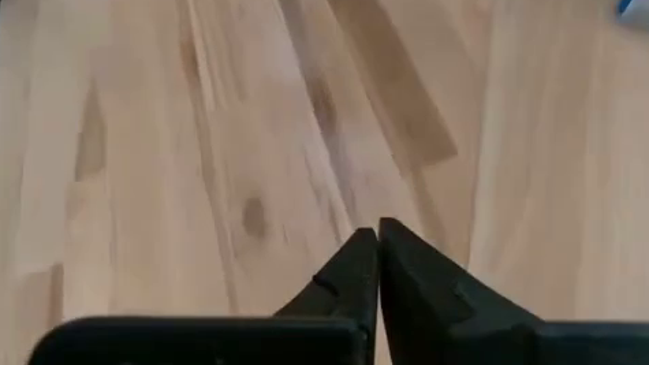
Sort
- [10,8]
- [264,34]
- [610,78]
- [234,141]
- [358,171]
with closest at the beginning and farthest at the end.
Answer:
1. [610,78]
2. [358,171]
3. [234,141]
4. [264,34]
5. [10,8]

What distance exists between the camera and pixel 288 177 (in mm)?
336

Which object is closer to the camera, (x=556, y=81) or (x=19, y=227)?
(x=556, y=81)

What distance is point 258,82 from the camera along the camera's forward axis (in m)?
0.381

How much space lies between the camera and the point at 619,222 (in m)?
0.130

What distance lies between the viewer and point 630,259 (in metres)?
0.125

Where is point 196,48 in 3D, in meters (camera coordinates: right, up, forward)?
(-0.121, 0.127, 0.416)

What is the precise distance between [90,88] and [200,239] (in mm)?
210

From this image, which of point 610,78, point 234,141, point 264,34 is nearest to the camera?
point 610,78

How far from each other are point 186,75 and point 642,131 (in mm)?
360

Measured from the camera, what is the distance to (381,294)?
91mm

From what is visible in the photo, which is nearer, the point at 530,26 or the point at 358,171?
the point at 530,26

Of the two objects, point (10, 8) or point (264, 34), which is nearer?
point (264, 34)

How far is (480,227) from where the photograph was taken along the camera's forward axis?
0.138m

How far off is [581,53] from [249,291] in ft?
0.790

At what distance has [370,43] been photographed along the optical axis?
372 millimetres

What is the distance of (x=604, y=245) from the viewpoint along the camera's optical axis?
0.128 m

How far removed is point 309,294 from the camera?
2.69 inches

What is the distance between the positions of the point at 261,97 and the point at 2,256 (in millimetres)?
247

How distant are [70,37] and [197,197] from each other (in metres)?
0.265

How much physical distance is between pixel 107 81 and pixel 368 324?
43.9 cm

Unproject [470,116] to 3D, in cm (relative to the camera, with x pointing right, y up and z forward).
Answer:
(10.8, 4.9, 32.1)

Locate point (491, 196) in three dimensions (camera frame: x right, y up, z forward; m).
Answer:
(0.054, -0.004, 0.142)
